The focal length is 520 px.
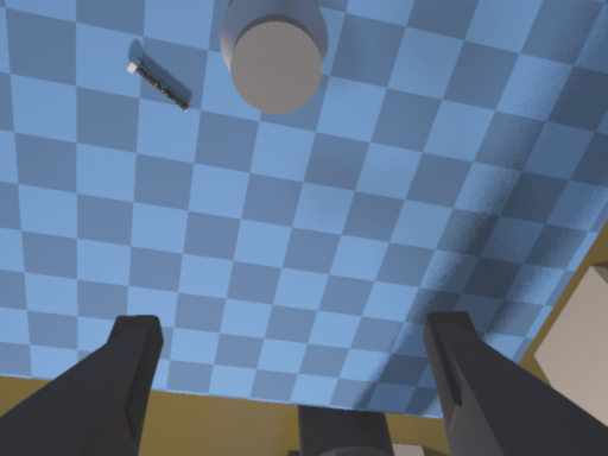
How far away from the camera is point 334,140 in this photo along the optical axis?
12.50 inches

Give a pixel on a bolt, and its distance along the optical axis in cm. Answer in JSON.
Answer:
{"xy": [156, 83], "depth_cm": 28.7}

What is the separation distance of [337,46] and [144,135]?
12.5 centimetres

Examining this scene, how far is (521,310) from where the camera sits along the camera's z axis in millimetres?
404

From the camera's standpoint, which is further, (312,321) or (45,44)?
(312,321)

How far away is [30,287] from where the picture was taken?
0.362 m

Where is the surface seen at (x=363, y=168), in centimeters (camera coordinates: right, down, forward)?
(3.8, -3.8, 32.9)

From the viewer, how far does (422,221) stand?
353mm

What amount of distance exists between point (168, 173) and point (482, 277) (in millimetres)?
237

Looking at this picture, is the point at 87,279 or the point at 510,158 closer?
the point at 510,158

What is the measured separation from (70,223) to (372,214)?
0.652 feet

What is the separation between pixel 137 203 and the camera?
33.2cm

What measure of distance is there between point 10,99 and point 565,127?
0.331 meters

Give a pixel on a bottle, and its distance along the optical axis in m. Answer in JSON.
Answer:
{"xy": [274, 51], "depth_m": 0.166}

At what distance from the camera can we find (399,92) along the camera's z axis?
304 mm

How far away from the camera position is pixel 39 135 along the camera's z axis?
30.4 centimetres

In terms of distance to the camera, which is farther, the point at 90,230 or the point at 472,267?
the point at 472,267

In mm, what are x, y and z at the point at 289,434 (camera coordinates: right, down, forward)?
(-53, 741, 1855)

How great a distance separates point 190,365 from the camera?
41.3cm
